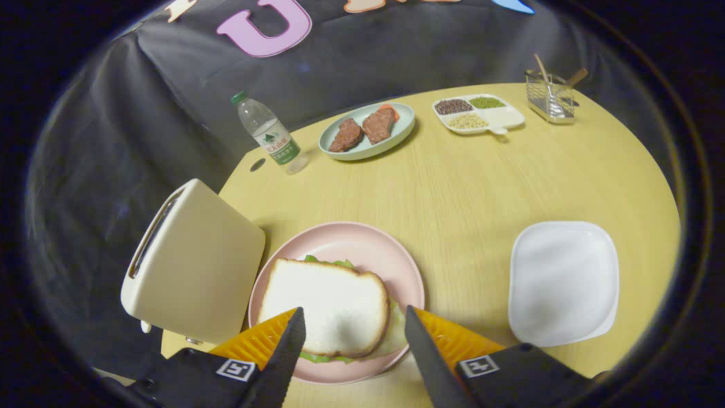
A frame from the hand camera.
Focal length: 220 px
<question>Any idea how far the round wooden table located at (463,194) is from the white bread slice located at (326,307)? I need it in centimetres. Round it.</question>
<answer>about 23 centimeters</answer>
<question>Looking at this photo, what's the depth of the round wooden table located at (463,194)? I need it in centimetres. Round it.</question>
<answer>about 28 centimeters</answer>
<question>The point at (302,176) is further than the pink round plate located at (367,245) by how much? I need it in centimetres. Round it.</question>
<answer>about 19 centimeters</answer>
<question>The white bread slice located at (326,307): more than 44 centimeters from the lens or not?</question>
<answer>no</answer>
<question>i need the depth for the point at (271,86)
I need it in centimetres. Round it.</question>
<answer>about 61 centimeters</answer>
